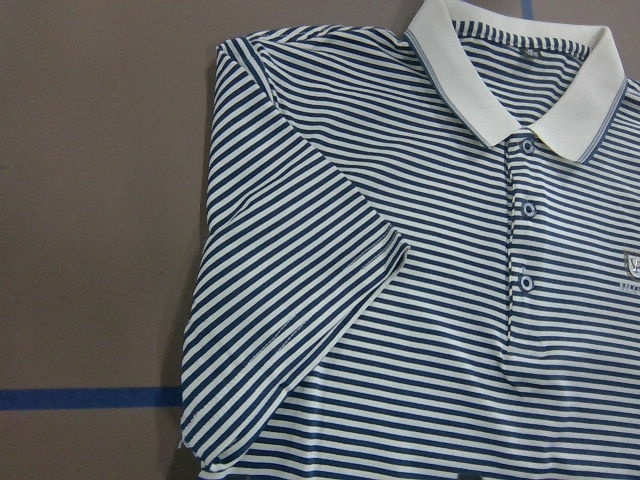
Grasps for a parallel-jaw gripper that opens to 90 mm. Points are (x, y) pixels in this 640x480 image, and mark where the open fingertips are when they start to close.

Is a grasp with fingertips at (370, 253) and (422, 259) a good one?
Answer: Yes

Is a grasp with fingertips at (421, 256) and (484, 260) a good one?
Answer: No

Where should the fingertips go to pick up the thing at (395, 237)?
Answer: [[371, 247], [421, 252]]

